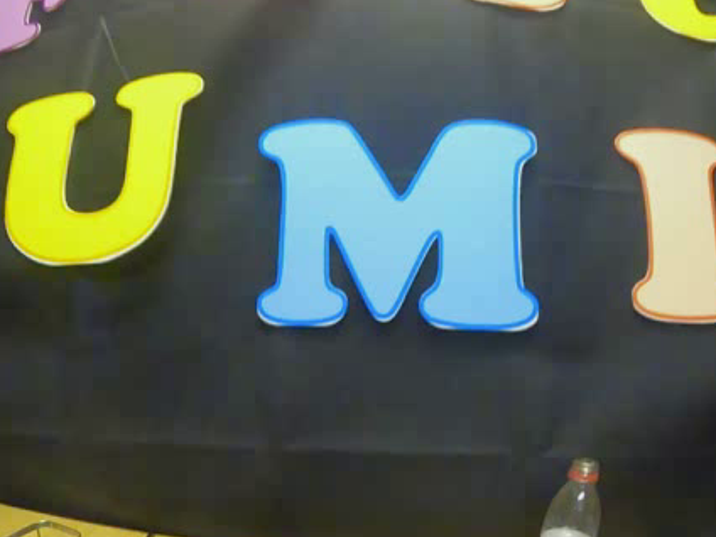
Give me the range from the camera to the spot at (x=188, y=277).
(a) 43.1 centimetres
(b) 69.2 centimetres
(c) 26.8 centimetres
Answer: b
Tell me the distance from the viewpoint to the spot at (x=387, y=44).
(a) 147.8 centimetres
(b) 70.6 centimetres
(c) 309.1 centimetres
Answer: b
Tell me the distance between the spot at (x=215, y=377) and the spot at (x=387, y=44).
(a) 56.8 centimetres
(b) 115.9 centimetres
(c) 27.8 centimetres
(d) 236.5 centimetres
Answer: a
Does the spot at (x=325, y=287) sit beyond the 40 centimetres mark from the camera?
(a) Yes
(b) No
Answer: a
